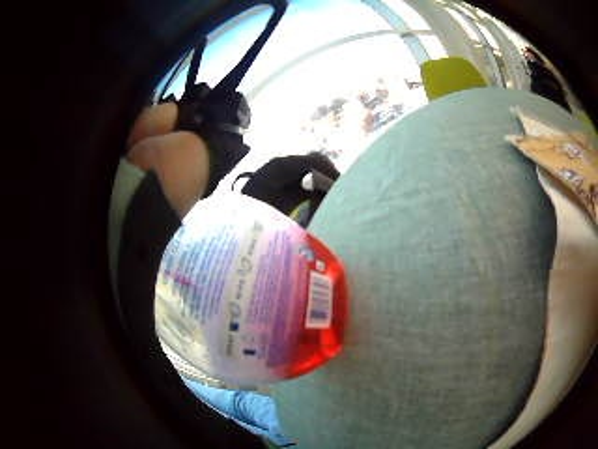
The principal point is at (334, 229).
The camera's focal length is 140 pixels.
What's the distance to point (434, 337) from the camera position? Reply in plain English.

Looks like 5.2 centimetres.

